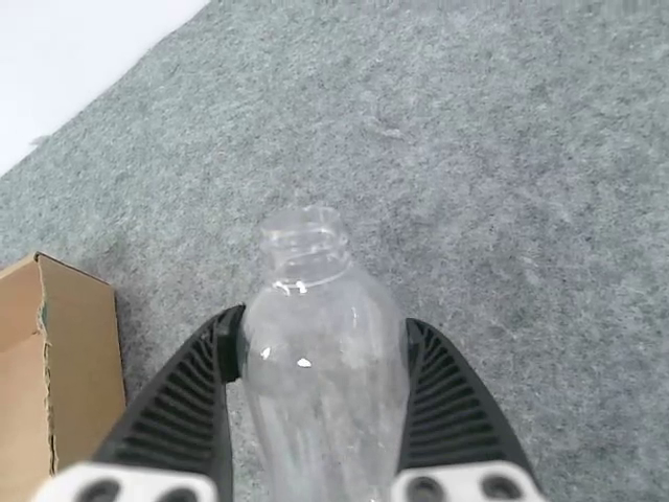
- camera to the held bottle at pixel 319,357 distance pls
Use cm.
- The camera is 13.3 cm from the held bottle at pixel 319,357.
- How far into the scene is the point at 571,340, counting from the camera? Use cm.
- Somewhere near 19.3 cm.
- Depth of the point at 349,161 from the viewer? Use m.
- Close to 0.271 m.
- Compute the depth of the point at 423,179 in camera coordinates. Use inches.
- 9.8 in, roughly.
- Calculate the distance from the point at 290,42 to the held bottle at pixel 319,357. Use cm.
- They're about 26.9 cm apart.
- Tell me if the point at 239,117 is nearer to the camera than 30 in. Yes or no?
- Yes.
